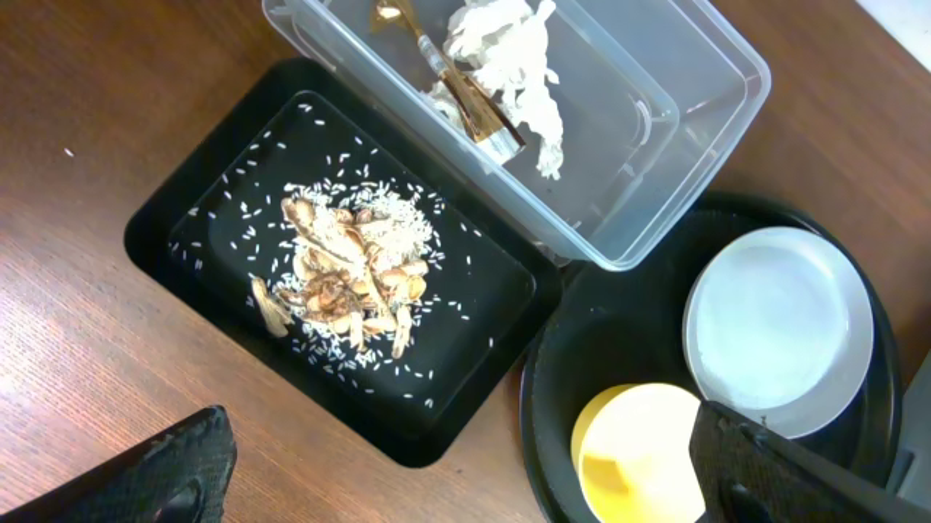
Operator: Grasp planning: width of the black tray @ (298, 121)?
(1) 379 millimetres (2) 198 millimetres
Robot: 2
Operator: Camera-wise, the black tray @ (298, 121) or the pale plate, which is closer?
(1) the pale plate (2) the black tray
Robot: 2
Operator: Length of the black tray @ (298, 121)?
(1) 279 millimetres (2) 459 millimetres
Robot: 1
